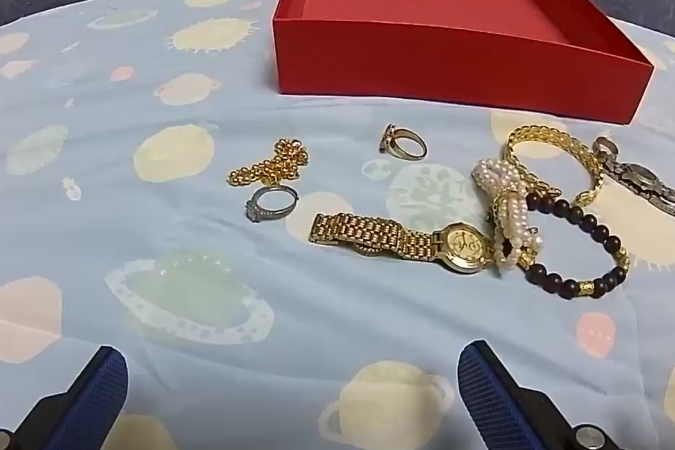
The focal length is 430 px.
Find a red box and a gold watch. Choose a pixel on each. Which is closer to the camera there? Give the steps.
Red box: at (421, 47), depth ≈ 21.2 cm
Gold watch: at (459, 245), depth ≈ 16.6 cm
Depths: 16.6 < 21.2
Closer: gold watch
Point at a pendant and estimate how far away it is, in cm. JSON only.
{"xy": [633, 176], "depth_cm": 18.8}
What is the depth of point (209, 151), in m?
0.219
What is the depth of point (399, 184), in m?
0.196
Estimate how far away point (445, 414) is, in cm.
12.8
